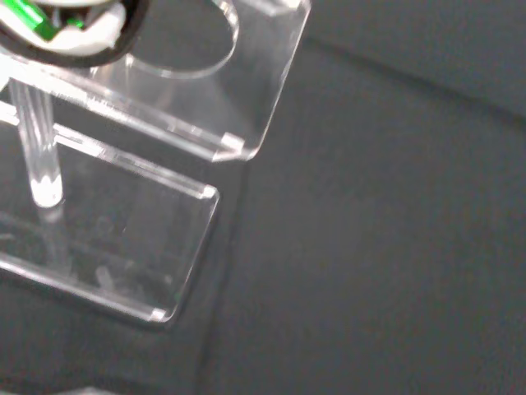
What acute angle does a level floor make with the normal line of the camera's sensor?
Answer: ~58 deg
